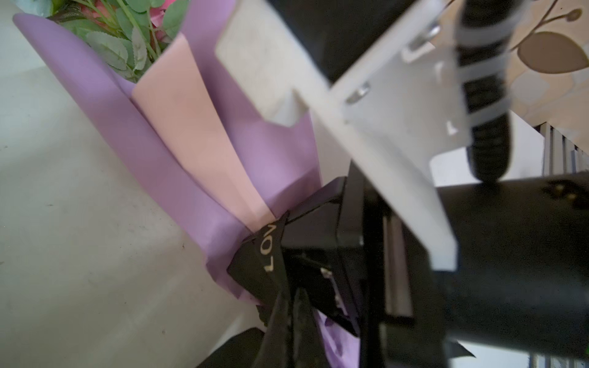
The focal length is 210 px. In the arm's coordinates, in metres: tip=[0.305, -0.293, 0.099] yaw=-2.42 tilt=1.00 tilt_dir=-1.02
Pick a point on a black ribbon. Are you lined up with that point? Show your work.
Black ribbon: pixel (267, 255)
Going straight down, the gripper lands at: (265, 304)
Gap right in the image ≈ -0.013 m
Gap up in the image ≈ 0.019 m
Image right, in the arm's axes = (cos(yaw), sin(yaw)) = (cos(-2.42), sin(-2.42)) = (-0.751, -0.661)
Image up, in the arm's axes = (-sin(yaw), cos(yaw)) = (0.661, -0.751)
Move = gap right × image right + gap up × image up = -0.013 × (-0.751, -0.661) + 0.019 × (0.661, -0.751) = (0.022, -0.006) m
Target = tip + move = (0.305, -0.293) + (0.022, -0.006) = (0.327, -0.299) m
Length of the move = √(0.022² + (-0.006)²) = 0.023 m
Lined up (within 0.02 m)? 0.023 ≥ 0.02, so no
